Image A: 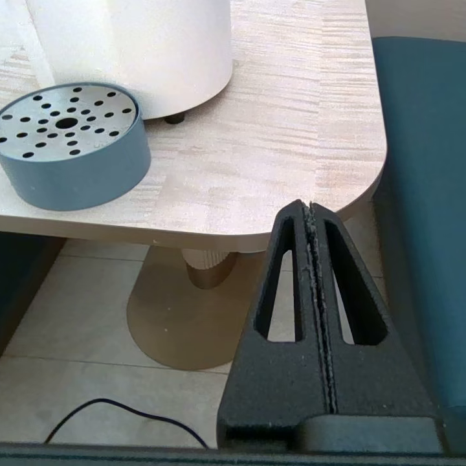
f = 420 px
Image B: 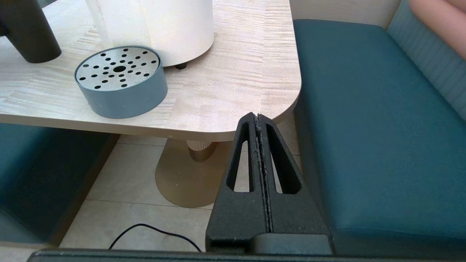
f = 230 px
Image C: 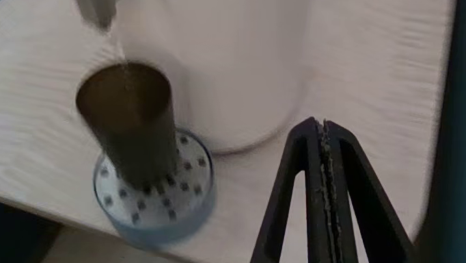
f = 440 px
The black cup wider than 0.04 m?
Yes.

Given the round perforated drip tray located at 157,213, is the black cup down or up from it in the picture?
Up.

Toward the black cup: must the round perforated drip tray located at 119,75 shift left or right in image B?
Left.

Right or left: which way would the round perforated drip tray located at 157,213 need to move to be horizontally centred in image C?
Right.

